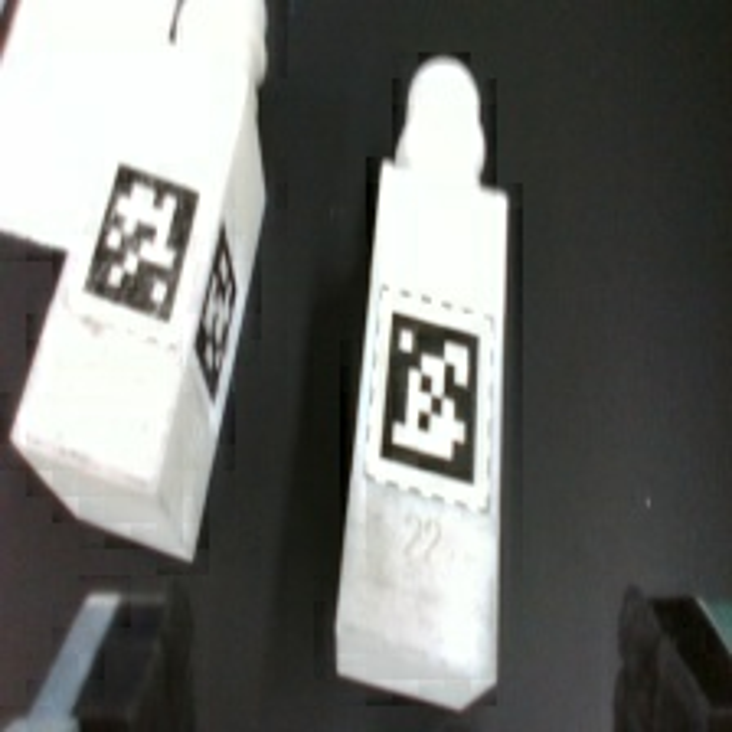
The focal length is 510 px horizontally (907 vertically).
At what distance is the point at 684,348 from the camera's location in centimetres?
15.2

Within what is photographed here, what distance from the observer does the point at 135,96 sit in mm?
128

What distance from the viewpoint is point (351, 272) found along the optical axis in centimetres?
15.2

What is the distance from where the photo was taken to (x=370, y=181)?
161 millimetres

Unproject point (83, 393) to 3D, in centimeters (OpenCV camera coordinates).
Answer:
(-6.0, 0.4, 10.7)

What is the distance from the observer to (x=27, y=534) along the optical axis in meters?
0.128

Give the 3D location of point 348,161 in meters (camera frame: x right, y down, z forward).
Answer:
(-0.007, -0.035, 0.162)

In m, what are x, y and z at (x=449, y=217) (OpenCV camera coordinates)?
(0.019, -0.019, 0.123)

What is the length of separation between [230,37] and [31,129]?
0.224 feet

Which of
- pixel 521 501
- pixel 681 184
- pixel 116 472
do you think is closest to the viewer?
pixel 116 472

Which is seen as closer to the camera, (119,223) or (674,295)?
(119,223)

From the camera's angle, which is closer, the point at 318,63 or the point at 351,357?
the point at 351,357

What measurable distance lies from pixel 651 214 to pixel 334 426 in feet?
0.353

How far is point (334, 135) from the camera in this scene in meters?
0.164

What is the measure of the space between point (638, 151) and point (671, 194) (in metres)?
0.013

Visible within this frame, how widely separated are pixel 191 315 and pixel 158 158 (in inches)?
1.01

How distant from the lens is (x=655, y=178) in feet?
0.549

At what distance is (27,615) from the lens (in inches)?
4.86

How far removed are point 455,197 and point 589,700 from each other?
0.076 meters

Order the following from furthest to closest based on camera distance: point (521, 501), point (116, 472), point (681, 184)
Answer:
point (681, 184)
point (521, 501)
point (116, 472)

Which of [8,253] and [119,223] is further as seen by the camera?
[8,253]

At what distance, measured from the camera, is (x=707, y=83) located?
0.587 feet

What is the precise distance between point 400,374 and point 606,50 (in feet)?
0.390
